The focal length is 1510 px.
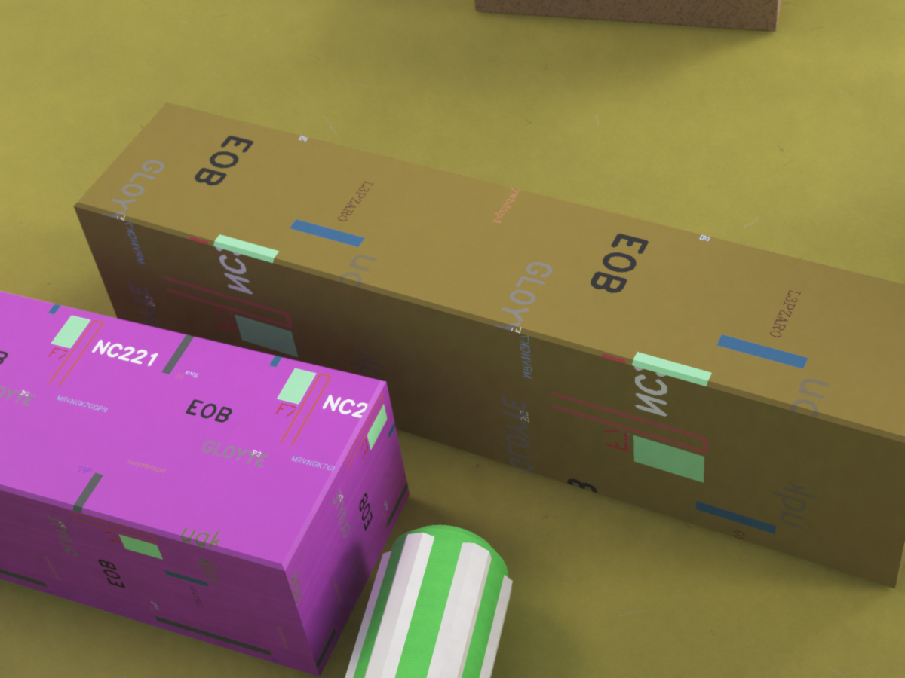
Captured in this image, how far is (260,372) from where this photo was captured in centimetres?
30.9

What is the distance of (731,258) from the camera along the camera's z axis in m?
0.306

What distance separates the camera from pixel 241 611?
29.6 centimetres

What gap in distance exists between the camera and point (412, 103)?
1.398 feet

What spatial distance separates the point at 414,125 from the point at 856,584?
182 millimetres

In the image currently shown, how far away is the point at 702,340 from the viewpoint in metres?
0.292

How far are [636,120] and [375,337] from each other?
125mm

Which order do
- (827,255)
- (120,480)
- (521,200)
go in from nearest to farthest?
(120,480), (521,200), (827,255)

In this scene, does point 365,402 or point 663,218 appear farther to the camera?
point 663,218

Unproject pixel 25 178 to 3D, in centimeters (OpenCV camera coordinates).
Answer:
(-11.9, -4.5, 42.1)

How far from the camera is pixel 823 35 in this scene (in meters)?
0.428

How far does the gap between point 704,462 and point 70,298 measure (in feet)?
0.570

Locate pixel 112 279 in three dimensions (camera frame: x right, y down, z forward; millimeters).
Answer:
(-80, -14, 355)

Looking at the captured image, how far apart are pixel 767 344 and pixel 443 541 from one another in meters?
0.073

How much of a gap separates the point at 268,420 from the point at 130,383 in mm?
32

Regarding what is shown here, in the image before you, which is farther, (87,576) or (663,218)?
(663,218)

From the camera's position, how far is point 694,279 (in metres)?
0.303

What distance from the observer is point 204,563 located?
0.286 metres

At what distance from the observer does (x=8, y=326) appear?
1.068 feet

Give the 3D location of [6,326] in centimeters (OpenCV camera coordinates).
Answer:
(-9.6, -0.3, 32.6)

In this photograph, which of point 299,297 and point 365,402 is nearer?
point 365,402

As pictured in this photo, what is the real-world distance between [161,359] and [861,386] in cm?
14.0

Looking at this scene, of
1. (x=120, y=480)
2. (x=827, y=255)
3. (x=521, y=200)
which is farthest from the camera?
(x=827, y=255)
